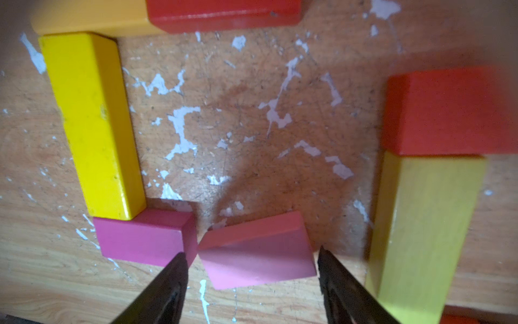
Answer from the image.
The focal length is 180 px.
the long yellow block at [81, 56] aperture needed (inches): 1.3
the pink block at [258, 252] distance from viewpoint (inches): 3.7
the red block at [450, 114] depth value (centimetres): 6.4
